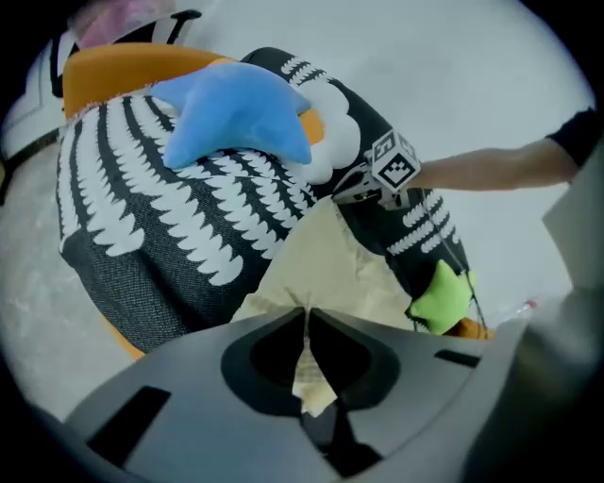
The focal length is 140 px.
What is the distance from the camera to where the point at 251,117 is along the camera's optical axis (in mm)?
175

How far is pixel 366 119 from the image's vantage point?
327 mm

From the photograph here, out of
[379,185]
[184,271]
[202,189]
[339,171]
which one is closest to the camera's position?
[184,271]

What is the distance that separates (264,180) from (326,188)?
21.5cm

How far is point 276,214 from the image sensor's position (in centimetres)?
22.2

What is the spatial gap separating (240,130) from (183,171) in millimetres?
107

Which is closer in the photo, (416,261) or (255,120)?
(255,120)

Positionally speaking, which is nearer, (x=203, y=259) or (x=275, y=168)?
(x=203, y=259)

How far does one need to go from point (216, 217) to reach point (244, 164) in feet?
0.445

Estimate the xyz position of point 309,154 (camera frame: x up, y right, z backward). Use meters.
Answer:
(0.166, 0.010, -0.245)

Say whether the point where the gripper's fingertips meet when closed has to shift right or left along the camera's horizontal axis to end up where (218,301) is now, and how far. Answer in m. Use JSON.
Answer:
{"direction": "left", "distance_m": 0.095}

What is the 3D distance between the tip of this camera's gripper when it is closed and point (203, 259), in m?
0.121

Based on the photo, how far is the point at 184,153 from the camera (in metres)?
0.145

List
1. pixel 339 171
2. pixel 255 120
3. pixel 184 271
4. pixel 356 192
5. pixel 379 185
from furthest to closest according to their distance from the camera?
pixel 339 171 > pixel 356 192 > pixel 379 185 > pixel 255 120 > pixel 184 271

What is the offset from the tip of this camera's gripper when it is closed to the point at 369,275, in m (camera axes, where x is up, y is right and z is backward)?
(-0.024, 0.139, -0.187)

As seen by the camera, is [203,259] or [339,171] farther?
[339,171]

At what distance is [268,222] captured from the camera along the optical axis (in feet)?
0.673

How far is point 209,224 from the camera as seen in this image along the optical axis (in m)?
0.148

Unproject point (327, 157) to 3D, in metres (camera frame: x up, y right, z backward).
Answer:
(0.223, 0.063, -0.339)

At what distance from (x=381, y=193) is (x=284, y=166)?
0.707 feet

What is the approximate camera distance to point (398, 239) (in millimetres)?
443

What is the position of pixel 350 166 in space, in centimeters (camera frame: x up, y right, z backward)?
(22.2, 13.8, -38.1)

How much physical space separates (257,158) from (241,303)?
25.8 cm

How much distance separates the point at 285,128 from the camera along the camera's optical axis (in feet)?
0.683

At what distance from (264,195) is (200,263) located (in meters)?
0.139

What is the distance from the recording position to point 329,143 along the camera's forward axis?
0.329 metres
